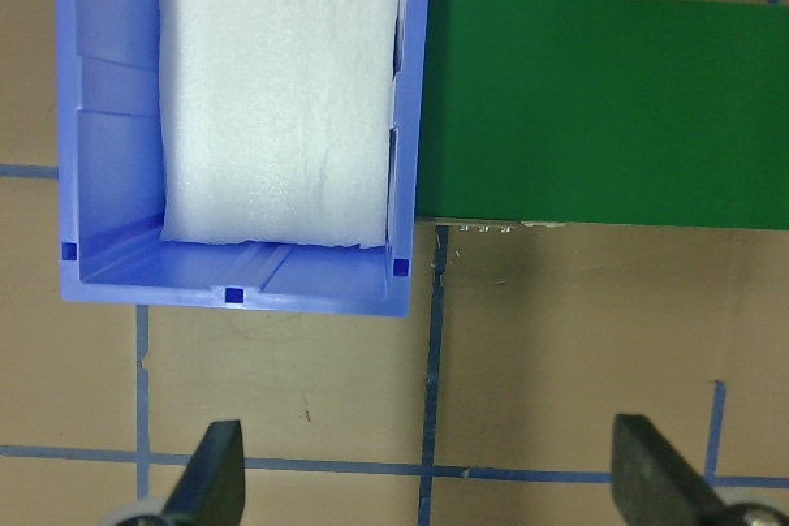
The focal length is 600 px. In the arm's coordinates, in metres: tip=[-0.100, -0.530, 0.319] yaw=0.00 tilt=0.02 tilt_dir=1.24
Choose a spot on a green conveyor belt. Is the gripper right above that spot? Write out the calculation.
Green conveyor belt: at (576, 108)
Where the gripper would land: (398, 285)
Offset right in the image ≈ 0.122 m
Offset up in the image ≈ 0.103 m
Image right, in the arm's axes = (cos(yaw), sin(yaw)) = (cos(0.00), sin(0.00)) = (1.000, 0.000)
Image up, in the arm's axes = (-sin(yaw), cos(yaw)) = (0.000, 1.000)
Move = offset right × image right + offset up × image up = 0.122 × (1.000, 0.000) + 0.103 × (0.000, 1.000) = (0.122, 0.103) m
Goal = tip + move = (-0.100, -0.530) + (0.122, 0.103) = (0.022, -0.427) m
Distance to move = √(0.122² + 0.103²) = 0.160 m
Lined up (within 0.02 m)? 0.160 ≥ 0.02, so no
